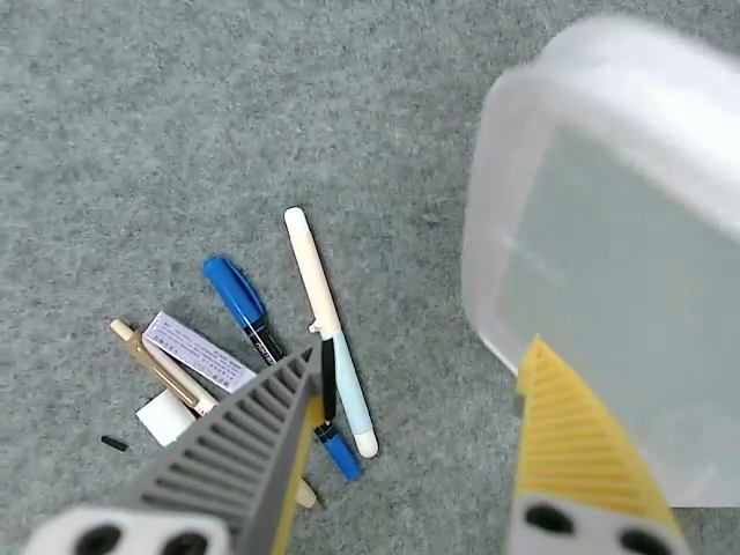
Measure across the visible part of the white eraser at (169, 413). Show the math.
Actual size: about 2.0 cm
Edges: (149, 431), (181, 403)
Size in the image = sqrt((181 - 149)^2 + (431 - 403)^2) = 43 px
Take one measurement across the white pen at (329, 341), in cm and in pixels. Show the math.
Actual size: about 14.0 cm
Edges: (287, 210), (366, 457)
Size in the image = sqrt((366 - 287)^2 + (457 - 210)^2) = 259 px
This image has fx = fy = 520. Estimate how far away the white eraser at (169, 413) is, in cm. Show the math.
Distance from the camera = focal length * actual size / size in the image = 520 * 2.0 / 43 = 24.2 cm
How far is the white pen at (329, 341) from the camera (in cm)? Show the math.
Distance from the camera = focal length * actual size / size in the image = 520 * 14.0 / 259 = 28.1 cm
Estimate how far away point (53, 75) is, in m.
0.272
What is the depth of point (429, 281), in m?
0.307
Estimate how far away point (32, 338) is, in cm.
25.9
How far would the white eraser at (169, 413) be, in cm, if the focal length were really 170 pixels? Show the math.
Distance from the camera = focal length * actual size / size in the image = 170 * 2.0 / 43 = 7.9 cm
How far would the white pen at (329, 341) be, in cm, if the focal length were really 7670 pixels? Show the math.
Distance from the camera = focal length * actual size / size in the image = 7670 * 14.0 / 259 = 414.6 cm
